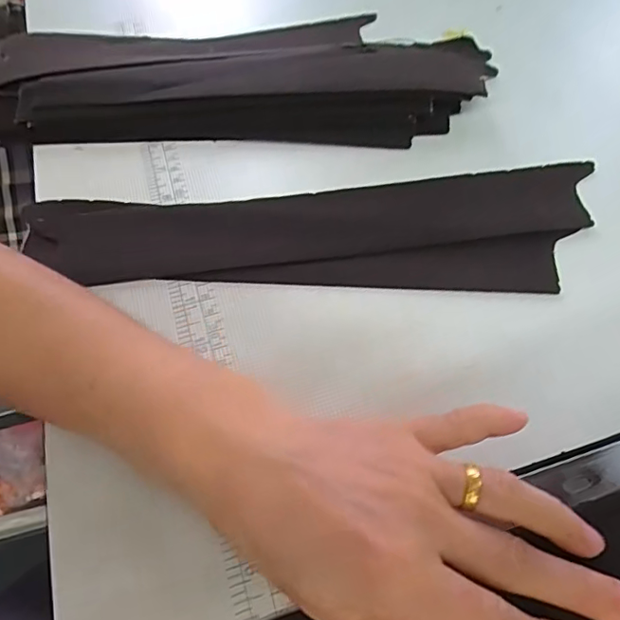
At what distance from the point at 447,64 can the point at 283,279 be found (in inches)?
7.56

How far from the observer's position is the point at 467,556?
0.18 meters

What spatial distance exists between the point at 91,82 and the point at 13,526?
699 mm

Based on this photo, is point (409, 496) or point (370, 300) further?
point (370, 300)

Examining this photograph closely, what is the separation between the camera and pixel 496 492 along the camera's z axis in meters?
0.19

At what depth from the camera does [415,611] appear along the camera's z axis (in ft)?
0.55

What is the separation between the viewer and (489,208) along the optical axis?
0.29m

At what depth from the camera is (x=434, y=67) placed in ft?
1.13

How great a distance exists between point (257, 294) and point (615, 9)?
399 millimetres

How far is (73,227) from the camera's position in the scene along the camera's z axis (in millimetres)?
300

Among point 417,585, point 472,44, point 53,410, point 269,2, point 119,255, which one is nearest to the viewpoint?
point 417,585

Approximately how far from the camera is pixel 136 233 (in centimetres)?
29.6

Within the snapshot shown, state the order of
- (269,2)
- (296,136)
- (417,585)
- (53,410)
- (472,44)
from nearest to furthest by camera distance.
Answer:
(417,585), (53,410), (296,136), (472,44), (269,2)

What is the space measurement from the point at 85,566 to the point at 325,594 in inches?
4.18

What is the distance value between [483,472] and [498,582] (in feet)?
0.12

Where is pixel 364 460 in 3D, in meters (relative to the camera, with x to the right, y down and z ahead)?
(0.019, 0.054, 0.191)

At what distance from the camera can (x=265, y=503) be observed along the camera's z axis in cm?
17.8

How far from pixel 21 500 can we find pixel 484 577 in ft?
2.65

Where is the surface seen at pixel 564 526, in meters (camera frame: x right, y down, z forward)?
(0.091, 0.078, 0.193)

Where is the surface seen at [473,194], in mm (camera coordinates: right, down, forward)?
(92, -65, 301)

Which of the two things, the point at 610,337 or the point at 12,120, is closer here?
the point at 610,337

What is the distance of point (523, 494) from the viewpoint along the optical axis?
0.19 meters

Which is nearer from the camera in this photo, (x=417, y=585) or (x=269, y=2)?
(x=417, y=585)
